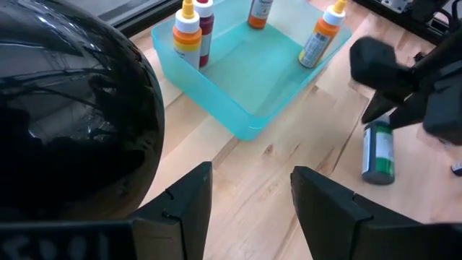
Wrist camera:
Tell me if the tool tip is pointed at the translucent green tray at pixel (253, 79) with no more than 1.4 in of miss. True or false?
True
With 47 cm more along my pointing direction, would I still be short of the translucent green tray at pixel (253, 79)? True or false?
False
